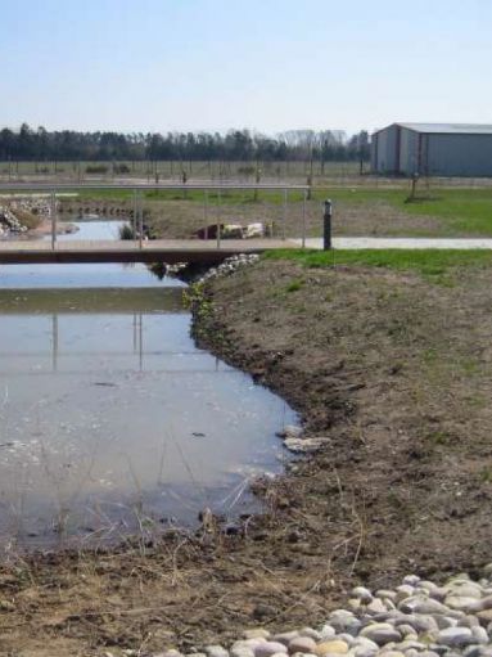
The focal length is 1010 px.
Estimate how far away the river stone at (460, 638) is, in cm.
437.1
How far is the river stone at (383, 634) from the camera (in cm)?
454.3
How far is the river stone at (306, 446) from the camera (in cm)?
871.1
